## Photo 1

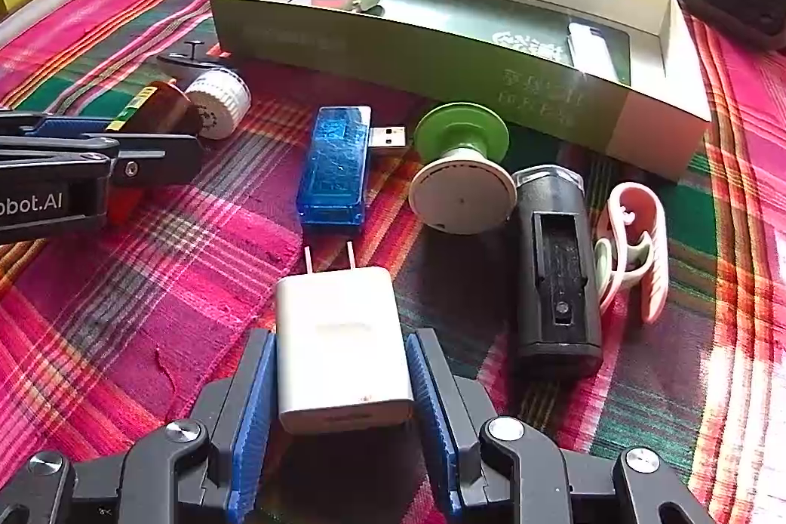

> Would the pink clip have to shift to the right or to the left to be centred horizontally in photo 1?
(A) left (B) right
A
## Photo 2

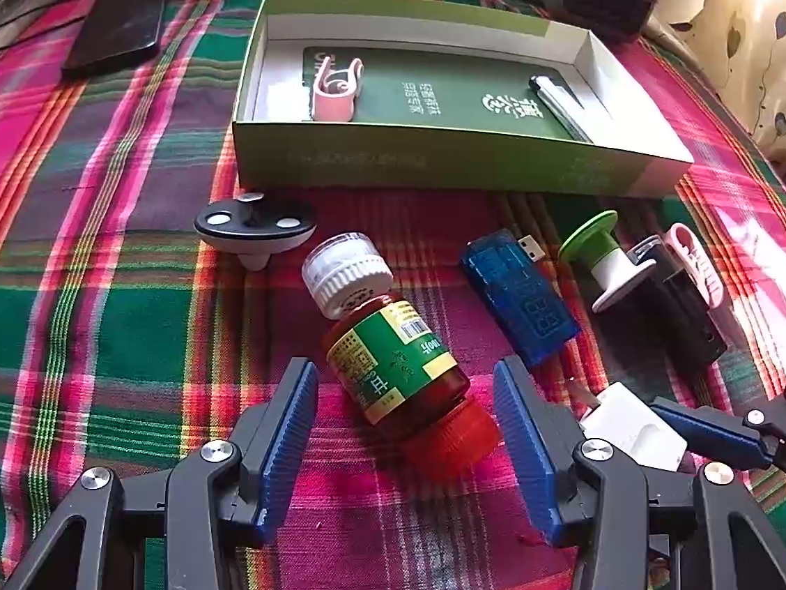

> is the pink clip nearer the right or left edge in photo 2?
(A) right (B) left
A
